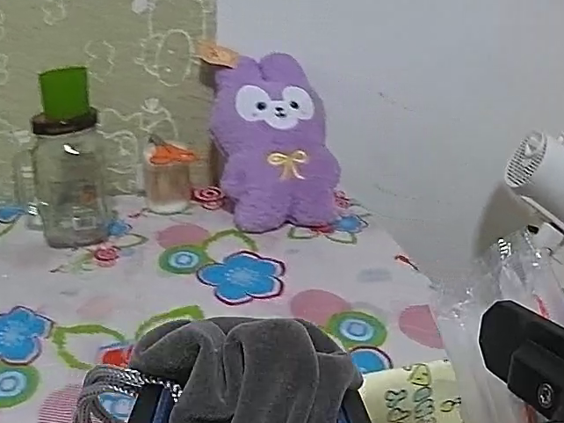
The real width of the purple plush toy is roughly 116 mm.
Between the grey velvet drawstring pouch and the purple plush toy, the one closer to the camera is the grey velvet drawstring pouch.
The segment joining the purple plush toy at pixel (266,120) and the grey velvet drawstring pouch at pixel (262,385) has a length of 504 mm.
